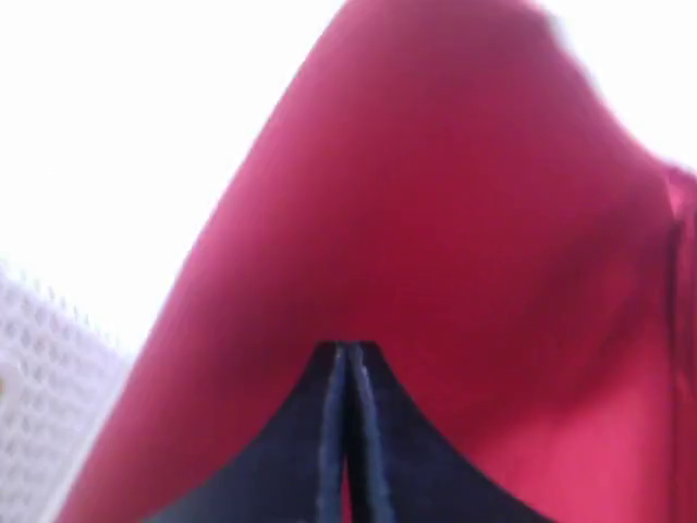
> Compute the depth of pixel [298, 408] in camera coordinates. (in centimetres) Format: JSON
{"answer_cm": 8.6}
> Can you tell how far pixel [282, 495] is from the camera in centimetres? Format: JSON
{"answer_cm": 6.3}
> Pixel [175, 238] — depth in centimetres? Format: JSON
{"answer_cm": 28.4}
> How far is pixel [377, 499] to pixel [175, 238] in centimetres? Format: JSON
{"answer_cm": 24.1}
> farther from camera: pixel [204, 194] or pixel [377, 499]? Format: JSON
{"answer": "pixel [204, 194]"}
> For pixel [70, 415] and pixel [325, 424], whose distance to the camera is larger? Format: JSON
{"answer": "pixel [70, 415]"}
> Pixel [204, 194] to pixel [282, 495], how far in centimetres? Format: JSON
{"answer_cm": 24.6}
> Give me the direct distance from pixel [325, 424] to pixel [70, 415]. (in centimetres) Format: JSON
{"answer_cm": 19.6}
